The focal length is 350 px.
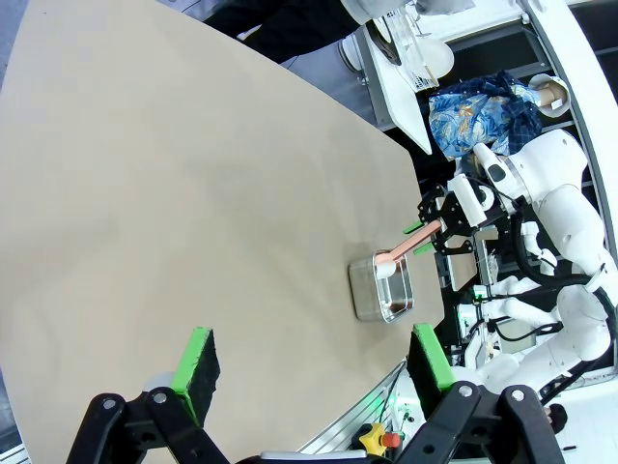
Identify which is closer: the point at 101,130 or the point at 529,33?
the point at 101,130

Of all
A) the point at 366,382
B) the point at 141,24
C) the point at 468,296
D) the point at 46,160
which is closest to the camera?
the point at 46,160

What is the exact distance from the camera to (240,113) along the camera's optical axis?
1.492 feet

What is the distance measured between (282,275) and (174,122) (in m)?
0.234

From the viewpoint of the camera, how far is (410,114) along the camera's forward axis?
4.772 feet

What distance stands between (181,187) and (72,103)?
0.143m

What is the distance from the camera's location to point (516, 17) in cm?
378.2

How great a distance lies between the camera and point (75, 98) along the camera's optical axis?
255mm

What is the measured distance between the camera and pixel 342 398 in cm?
51.0

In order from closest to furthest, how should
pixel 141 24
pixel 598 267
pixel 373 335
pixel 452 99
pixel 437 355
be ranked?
pixel 437 355 → pixel 141 24 → pixel 598 267 → pixel 373 335 → pixel 452 99

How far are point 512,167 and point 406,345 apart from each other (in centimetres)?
46.9

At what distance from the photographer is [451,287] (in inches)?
76.32

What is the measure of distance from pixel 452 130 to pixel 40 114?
76.50 inches

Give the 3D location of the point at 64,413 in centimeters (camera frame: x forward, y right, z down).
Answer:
(19.6, -18.5, 13.3)

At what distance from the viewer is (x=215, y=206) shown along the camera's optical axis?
384 millimetres

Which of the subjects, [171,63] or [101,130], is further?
[171,63]

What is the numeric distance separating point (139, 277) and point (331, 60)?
131.33 inches

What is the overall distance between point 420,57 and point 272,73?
4.026ft

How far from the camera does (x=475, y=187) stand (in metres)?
0.479

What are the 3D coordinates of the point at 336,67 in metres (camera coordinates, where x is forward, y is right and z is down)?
(3.177, 0.284, -1.676)

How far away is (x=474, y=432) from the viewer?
0.093 m

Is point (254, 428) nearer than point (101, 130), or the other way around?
point (101, 130)

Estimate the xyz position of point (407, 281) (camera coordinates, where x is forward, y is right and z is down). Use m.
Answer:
(0.710, 0.210, 0.093)
